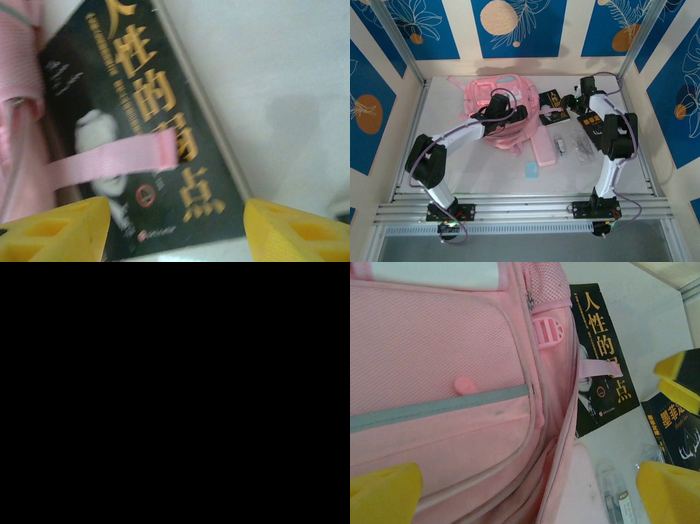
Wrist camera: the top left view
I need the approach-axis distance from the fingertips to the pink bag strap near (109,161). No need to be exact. Approx. 3 inches.
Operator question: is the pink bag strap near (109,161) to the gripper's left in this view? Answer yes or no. Yes.
